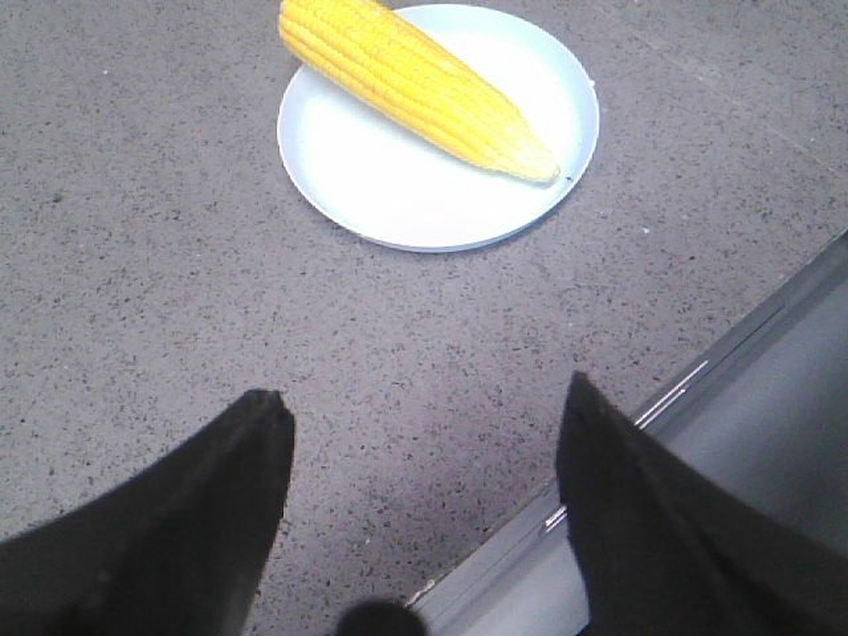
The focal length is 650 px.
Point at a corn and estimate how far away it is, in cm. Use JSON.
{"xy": [358, 43], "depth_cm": 35.4}
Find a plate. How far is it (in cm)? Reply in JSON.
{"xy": [392, 188], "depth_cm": 36.8}
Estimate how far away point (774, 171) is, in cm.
36.3
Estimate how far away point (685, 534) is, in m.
0.077
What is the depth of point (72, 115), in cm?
41.6
